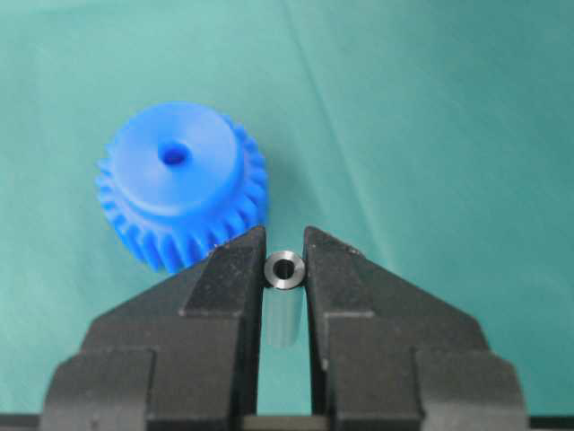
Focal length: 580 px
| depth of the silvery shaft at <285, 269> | 14.5 centimeters |
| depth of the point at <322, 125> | 32.3 centimeters |
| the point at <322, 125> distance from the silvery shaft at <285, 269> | 19.2 centimeters |
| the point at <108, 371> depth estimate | 8.0 centimeters |
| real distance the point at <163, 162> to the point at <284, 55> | 12.5 centimeters |
